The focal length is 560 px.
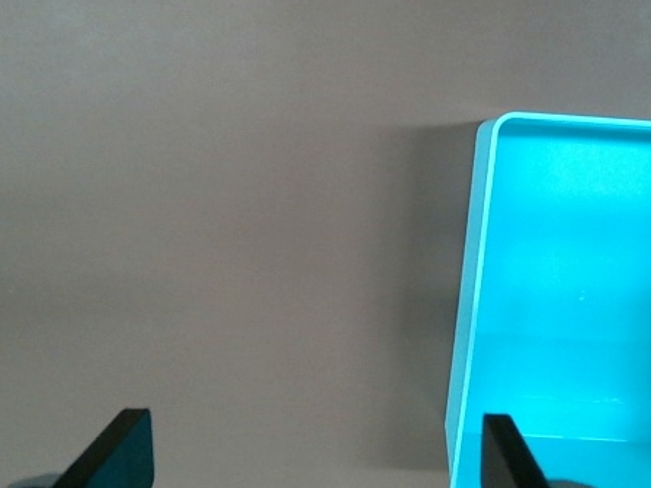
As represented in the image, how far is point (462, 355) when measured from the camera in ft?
1.481

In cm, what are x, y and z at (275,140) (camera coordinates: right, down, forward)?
(-4.3, -9.0, 48.6)

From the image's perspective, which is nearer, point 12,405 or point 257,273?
point 257,273

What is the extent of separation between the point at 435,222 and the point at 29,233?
367 mm

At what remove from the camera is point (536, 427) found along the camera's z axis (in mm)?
541

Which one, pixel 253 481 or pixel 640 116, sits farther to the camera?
pixel 253 481

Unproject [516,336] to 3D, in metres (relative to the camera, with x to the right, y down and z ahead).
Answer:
(0.179, 0.086, 0.519)

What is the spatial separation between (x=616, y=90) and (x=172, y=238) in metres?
0.409

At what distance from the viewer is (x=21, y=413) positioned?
574 mm

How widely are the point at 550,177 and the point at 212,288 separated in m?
0.318

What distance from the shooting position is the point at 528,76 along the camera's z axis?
45.8 cm

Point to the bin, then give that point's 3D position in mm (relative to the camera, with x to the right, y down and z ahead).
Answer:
(472, 304), at (110, 45, 414)

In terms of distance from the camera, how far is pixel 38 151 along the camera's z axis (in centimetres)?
50.4

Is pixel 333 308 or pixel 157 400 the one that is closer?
pixel 333 308

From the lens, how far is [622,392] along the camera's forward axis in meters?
0.527

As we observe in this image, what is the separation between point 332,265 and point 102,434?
1.247 ft

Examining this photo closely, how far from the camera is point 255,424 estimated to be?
561 millimetres

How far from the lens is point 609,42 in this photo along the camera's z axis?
44.6cm
